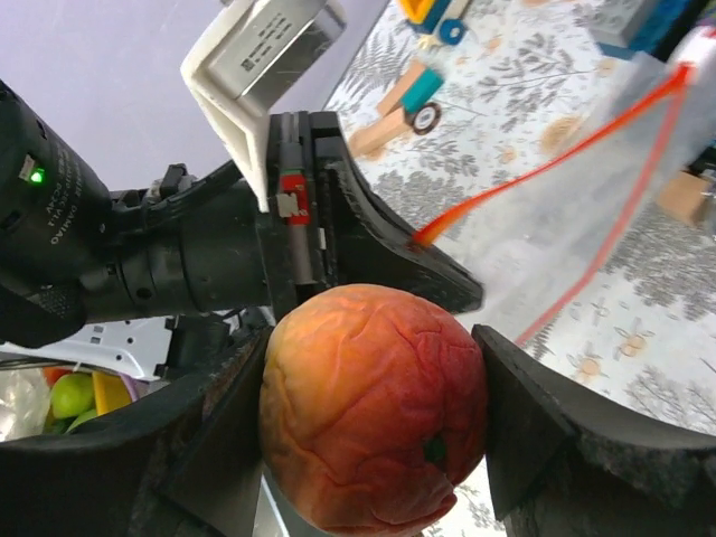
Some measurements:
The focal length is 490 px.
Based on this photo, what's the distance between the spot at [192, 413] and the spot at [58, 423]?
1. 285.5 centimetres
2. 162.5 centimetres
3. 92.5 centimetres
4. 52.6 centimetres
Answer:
3
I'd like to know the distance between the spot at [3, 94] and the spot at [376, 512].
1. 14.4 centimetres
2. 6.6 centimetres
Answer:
1
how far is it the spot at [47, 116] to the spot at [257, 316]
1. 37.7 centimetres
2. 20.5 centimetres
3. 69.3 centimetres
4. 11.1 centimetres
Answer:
1
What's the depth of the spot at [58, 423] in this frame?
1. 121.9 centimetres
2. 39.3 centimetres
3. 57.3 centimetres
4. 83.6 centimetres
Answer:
4
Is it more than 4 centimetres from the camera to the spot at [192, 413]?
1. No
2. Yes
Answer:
2
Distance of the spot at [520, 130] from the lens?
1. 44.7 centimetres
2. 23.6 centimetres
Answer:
1
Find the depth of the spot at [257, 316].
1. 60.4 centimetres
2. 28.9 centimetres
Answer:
1
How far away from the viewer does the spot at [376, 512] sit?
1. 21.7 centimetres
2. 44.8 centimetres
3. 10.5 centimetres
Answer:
3
